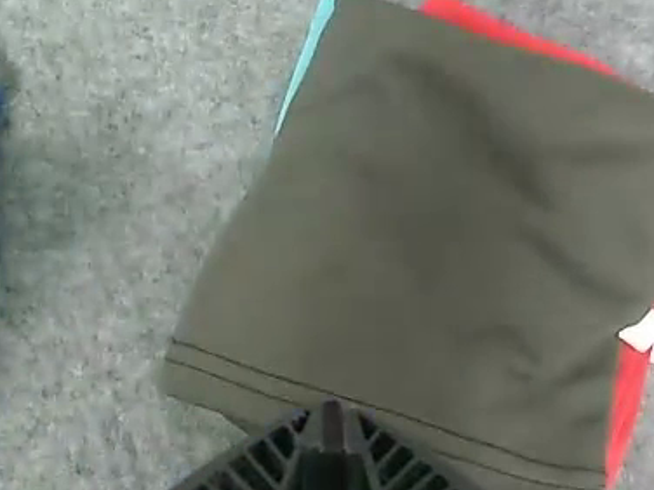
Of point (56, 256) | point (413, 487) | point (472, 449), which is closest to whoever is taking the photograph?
point (413, 487)

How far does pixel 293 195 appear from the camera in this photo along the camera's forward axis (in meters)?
0.29

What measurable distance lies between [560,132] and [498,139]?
23mm

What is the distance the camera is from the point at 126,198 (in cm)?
33.0

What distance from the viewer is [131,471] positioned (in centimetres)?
30.0

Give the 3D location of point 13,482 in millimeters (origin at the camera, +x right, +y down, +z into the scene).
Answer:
(-115, 88, 296)

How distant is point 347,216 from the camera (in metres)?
0.28

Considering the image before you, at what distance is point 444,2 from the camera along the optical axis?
1.044 ft

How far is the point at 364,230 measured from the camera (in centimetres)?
28.3

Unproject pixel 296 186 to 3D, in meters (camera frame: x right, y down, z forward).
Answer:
(-0.011, -0.021, 0.291)

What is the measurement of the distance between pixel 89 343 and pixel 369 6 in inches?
6.77

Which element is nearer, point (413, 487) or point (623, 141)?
point (413, 487)

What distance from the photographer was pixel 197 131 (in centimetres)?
34.2

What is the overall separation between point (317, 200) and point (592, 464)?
133 mm

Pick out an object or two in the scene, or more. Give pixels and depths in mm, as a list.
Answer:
- dark olive shirt (446, 228): 281 mm

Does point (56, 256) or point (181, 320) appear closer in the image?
point (181, 320)

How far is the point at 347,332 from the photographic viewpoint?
0.884 feet

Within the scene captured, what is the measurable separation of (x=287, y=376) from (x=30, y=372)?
10.8cm
